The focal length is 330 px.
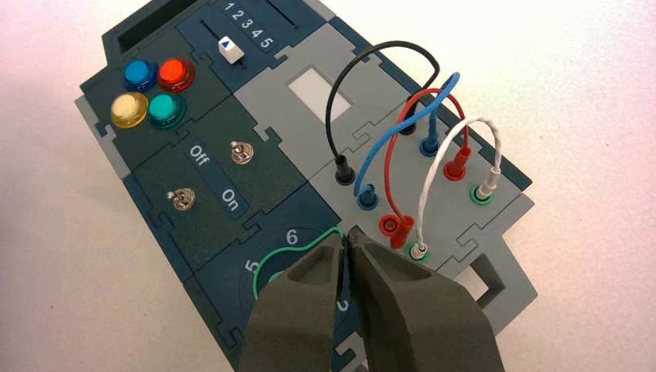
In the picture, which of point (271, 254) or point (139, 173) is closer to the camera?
point (271, 254)

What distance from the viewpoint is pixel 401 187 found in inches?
8.11

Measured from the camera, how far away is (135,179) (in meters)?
0.235

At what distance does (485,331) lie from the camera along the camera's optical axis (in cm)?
6.0

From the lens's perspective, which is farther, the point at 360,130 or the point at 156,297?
the point at 156,297

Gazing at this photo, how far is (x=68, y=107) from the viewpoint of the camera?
1.215 feet

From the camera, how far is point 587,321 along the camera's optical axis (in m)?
0.239

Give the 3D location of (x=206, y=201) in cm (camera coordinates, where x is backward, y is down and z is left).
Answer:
(-22.1, 1.0, 8.0)

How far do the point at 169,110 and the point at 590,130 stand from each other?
13.61 inches

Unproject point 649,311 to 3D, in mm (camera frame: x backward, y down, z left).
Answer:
(-236, 90, -234)

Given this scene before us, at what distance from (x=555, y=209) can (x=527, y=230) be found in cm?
2.9

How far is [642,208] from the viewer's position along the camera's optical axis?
0.257 metres

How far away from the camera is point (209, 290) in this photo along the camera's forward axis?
0.202m

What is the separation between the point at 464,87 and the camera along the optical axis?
31.0 centimetres

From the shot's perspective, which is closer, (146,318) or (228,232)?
(228,232)

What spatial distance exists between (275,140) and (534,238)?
0.712ft

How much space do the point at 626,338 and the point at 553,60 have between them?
238mm
